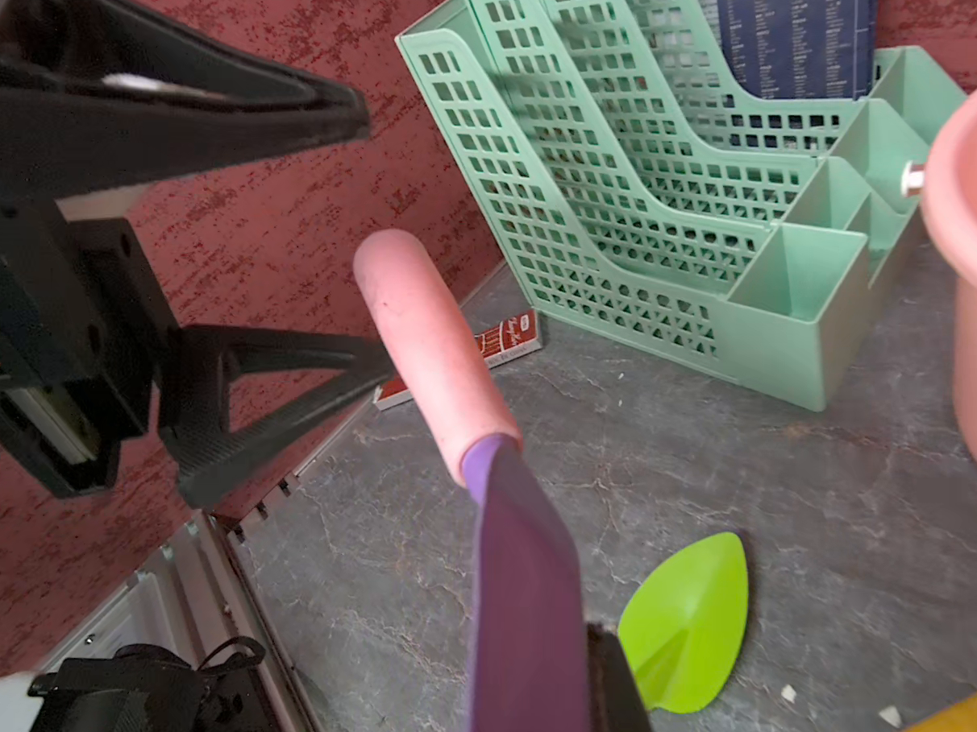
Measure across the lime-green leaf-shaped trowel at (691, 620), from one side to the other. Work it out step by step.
True size ~ 7.4 cm
Opposite edges: (624, 611), (744, 628)
Size in the image = sqrt((744 - 624)**2 + (628 - 611)**2) = 121 px
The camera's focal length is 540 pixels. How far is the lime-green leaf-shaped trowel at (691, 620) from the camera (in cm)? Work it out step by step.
Depth = focal length * true size / size in the image = 540 * 7.4 / 121 = 33.0 cm
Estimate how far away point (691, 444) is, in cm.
41.9
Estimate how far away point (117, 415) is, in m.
0.17
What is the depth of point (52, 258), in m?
0.12
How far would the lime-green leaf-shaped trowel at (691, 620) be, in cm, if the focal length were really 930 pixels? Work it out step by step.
Depth = focal length * true size / size in the image = 930 * 7.4 / 121 = 56.9 cm
